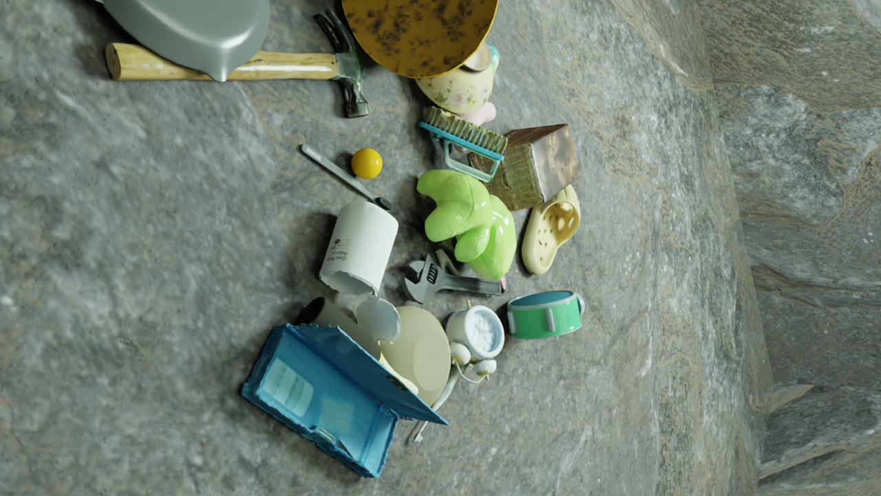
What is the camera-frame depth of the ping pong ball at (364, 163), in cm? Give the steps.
Opposite edges: (350, 163), (382, 163)
True span parallel to the image plane ≈ 4.2 cm
Span in the image = 382 - 350 = 32 px
Focal length ≈ 630 px
Distance = focal length · true span / span in the image = 630 · 4.2 / 32 = 82.7 cm
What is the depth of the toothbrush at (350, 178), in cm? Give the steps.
Opposite edges: (299, 145), (391, 209)
True span parallel to the image plane ≈ 14.6 cm
Span in the image = √((391 - 299)² + (209 - 145)²) = 112 px
Distance = focal length · true span / span in the image = 630 · 14.6 / 112 = 82.1 cm
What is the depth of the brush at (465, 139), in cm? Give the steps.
Opposite edges: (418, 124), (502, 161)
True span parallel to the image plane ≈ 13.9 cm
Span in the image = √((502 - 418)² + (161 - 124)²) = 92 px
Distance = focal length · true span / span in the image = 630 · 13.9 / 92 = 95.2 cm
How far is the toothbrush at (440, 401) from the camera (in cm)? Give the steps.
Opposite edges: (459, 369), (414, 442)
True span parallel to the image plane ≈ 12.8 cm
Span in the image = √((459 - 414)² + (442 - 369)²) = 86 px
Distance = focal length · true span / span in the image = 630 · 12.8 / 86 = 93.8 cm
